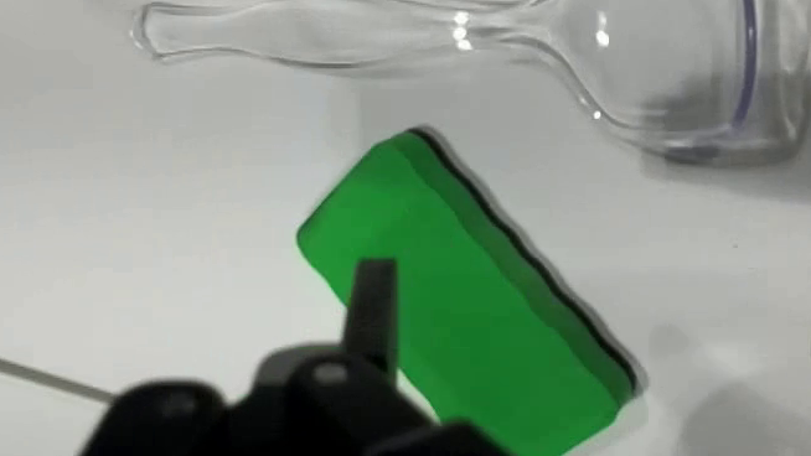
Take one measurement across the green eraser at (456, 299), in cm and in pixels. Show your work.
Real size ≈ 10.3 cm
Edge pixels: (348, 173), (579, 443)
Size in pixels = √((579 − 348)² + (443 − 173)²) = 355 px
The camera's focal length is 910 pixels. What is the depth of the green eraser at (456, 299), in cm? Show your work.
Distance = focal length × real size / size in pixels = 910 × 10.3 / 355 = 26.4 cm
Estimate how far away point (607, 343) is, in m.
0.265
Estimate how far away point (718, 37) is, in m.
0.224
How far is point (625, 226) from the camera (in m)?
0.251
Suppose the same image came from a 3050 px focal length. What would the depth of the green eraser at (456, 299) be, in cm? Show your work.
Distance = focal length × real size / size in pixels = 3050 × 10.3 / 355 = 88.5 cm
